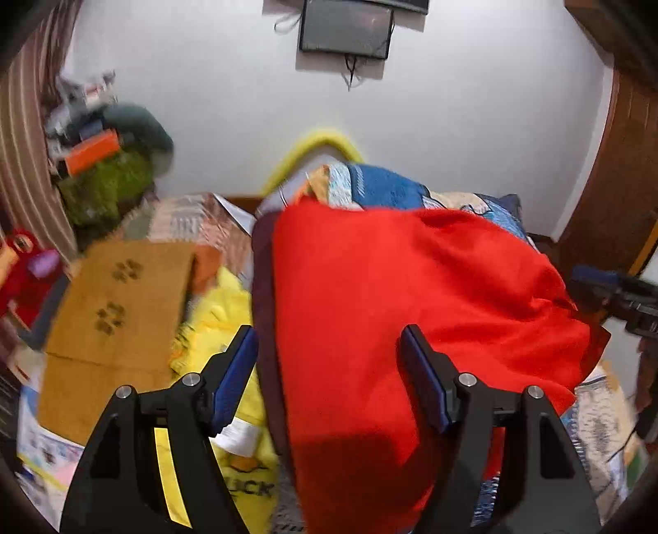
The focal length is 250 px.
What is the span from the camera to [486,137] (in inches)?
43.27

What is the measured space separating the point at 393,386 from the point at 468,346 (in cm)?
5.8

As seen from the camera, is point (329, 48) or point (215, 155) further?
point (215, 155)

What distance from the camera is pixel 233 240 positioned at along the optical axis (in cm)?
64.9

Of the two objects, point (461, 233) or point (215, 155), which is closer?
point (461, 233)

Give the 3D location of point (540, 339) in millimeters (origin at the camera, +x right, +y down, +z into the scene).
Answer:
(146, 52, 123)

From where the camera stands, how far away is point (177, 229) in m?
0.621

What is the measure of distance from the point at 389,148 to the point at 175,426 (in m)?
1.343

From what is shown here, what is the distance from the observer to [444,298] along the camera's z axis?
14.9 cm

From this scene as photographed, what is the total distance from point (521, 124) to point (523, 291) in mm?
1584

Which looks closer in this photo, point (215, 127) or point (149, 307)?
point (149, 307)

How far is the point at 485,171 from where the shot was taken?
49.20 inches

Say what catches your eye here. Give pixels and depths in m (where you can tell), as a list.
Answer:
- brown paw-print mat (115, 304): 0.363 m
- wall screen (345, 29)
- yellow garment (218, 328): 0.353 m
- large red garment (411, 296): 0.143 m
- dark maroon garment (263, 312)

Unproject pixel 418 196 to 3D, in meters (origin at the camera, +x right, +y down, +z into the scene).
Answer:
(0.210, -0.162, 0.559)

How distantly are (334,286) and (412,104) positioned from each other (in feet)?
4.087

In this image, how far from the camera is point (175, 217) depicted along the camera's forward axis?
2.139 ft

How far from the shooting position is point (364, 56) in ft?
2.633

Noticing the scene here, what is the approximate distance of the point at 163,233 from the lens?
1.982ft
